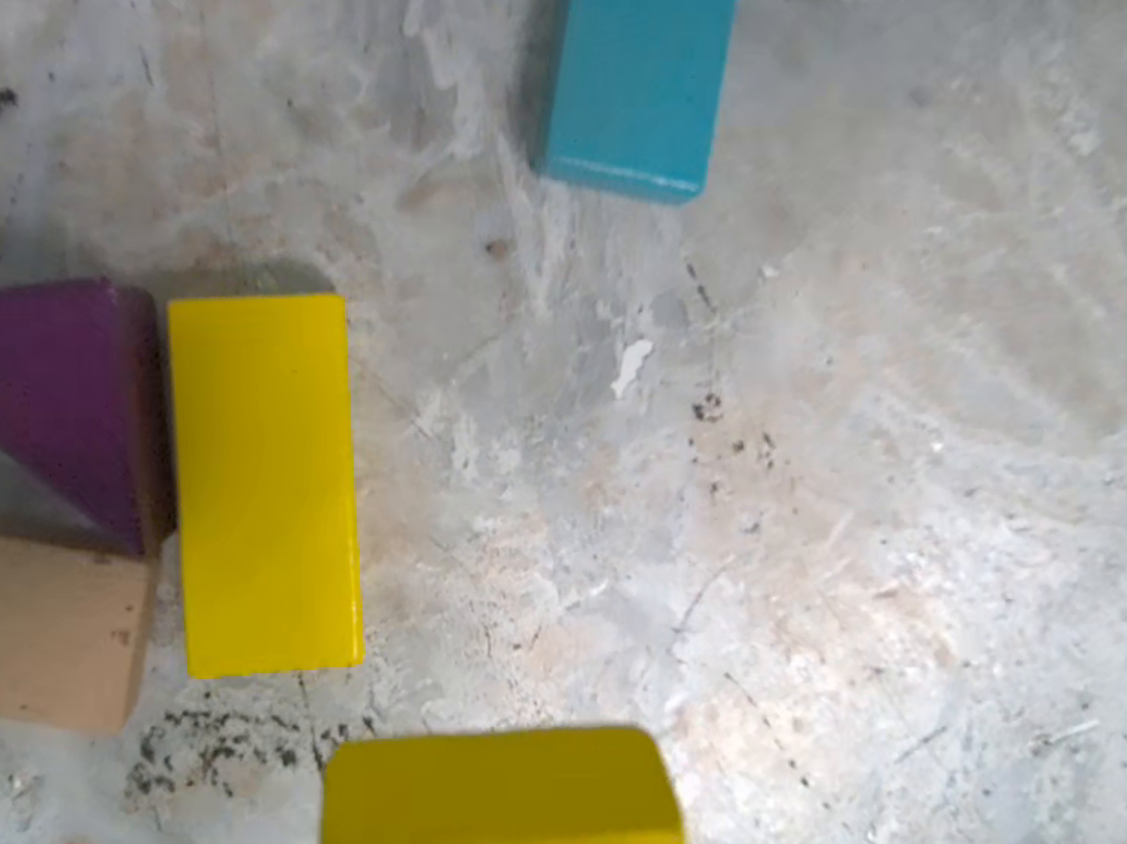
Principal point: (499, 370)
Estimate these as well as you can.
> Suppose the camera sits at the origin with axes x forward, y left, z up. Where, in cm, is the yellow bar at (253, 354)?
(16.9, 4.0, 0.7)
